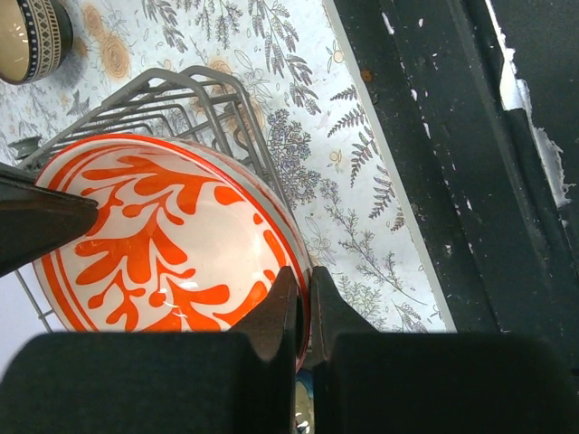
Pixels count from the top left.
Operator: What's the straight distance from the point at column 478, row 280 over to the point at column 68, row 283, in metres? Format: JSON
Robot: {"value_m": 0.258}
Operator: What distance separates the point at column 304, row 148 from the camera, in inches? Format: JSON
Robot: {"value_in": 12.6}
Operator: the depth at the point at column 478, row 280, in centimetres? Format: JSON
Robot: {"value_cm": 27.8}
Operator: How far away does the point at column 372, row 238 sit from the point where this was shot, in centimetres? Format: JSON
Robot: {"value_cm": 31.4}
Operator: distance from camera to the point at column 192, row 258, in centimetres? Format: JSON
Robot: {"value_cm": 18.6}
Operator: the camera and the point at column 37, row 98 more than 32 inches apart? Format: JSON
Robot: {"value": false}
